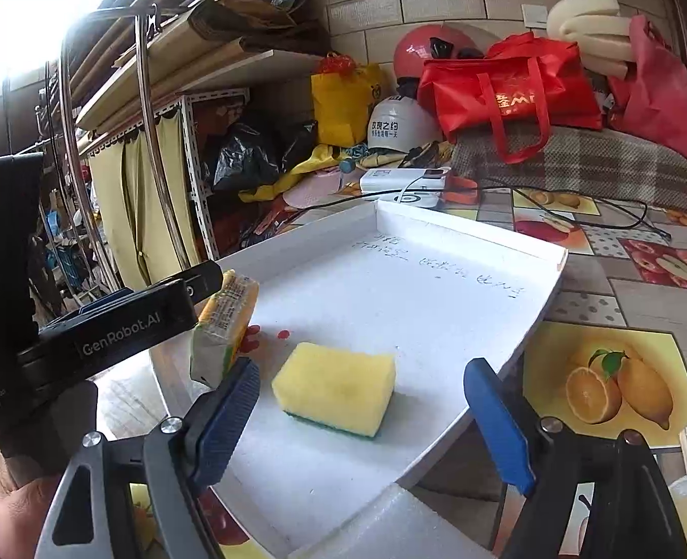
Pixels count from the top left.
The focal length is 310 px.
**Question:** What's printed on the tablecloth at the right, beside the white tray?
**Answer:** It has a fruit print there, with an orange cut in half and a whole one with green leaves.

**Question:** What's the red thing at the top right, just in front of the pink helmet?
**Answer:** It's a red bag with handles.

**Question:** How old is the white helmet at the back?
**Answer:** Can't tell its age from a photo.

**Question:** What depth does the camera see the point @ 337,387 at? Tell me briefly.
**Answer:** It's roughly 154mm from the lens.

